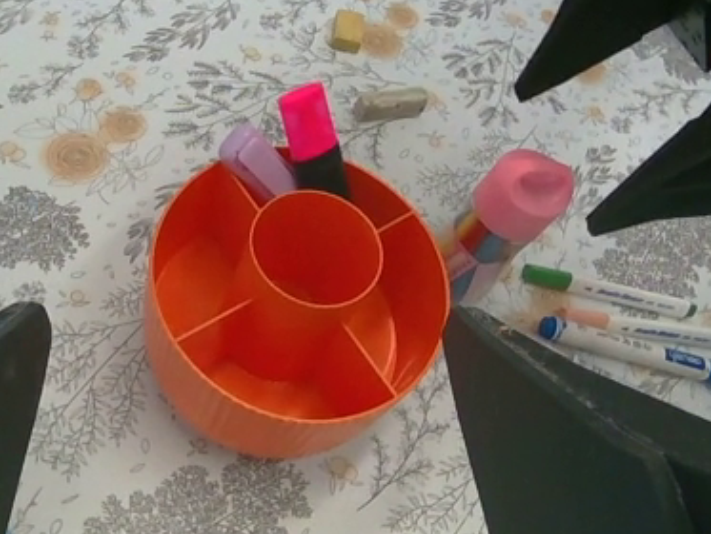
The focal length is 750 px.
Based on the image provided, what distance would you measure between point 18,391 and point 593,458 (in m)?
0.093

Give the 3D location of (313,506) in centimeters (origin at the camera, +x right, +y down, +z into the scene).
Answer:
(-2.3, 12.8, 40.6)

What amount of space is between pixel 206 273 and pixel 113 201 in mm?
90

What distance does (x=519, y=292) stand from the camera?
0.517m

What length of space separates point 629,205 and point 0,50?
16.04 inches

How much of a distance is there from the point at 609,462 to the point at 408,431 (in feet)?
1.191

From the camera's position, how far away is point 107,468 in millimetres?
380

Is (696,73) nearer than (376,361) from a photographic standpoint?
No

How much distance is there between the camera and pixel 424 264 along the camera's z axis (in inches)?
15.65

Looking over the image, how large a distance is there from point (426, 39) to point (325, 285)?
30.4 cm

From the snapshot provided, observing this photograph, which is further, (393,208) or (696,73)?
(696,73)

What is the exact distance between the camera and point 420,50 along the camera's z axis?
1.980 ft

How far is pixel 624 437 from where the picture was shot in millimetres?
88

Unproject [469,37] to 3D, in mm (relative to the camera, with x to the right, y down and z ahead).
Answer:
(93, -190, 629)

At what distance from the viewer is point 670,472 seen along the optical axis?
7.7cm

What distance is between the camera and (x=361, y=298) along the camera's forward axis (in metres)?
0.330

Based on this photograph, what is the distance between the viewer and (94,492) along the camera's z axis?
373 mm

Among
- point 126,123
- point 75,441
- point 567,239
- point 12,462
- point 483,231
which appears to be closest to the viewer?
point 12,462

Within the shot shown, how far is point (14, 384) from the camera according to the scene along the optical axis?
0.405 feet

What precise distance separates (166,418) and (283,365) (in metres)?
0.076

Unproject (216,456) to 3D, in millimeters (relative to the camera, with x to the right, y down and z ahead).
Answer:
(-75, 102, 401)

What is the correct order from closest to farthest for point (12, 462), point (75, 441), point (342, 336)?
point (12, 462), point (342, 336), point (75, 441)
